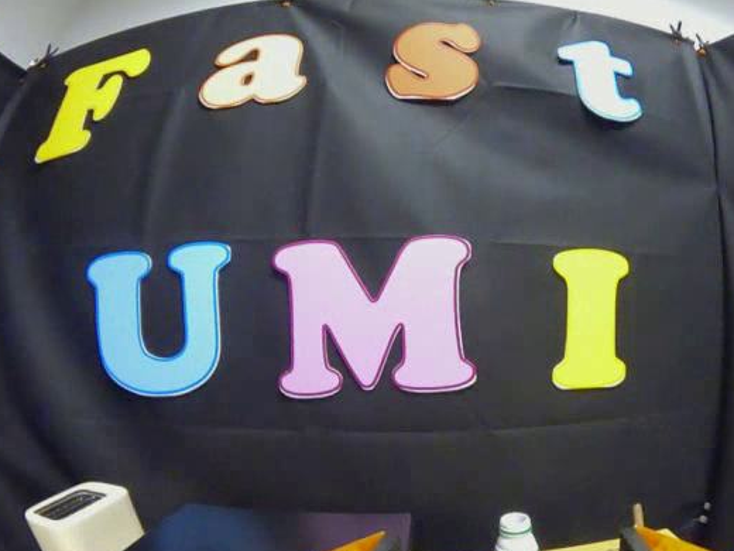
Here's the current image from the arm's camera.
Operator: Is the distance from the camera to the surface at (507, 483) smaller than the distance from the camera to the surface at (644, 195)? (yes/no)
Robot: Yes.
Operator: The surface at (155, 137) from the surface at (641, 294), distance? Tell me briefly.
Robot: About 1.186m.
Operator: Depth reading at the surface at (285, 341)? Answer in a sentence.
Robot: It's roughly 0.874m from the lens.
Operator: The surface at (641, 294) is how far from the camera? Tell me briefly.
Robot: Approximately 0.884m.
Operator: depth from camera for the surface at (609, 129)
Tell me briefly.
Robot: 0.981m, roughly.
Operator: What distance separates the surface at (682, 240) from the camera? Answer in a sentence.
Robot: It's 0.922m away.
